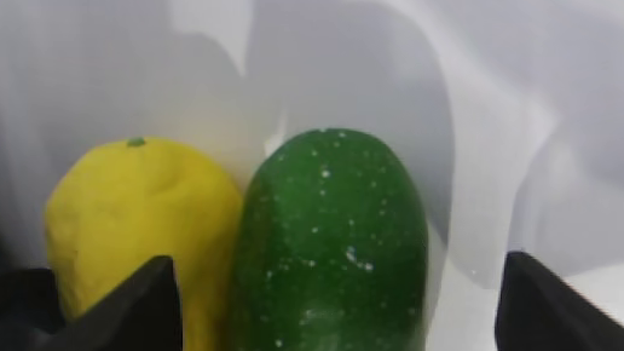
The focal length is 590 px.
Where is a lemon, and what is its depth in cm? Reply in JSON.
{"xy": [139, 199], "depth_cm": 13.0}
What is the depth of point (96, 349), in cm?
8.3
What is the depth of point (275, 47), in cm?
14.1
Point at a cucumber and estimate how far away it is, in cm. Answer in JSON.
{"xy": [325, 324], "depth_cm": 11.1}
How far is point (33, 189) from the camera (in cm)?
20.2
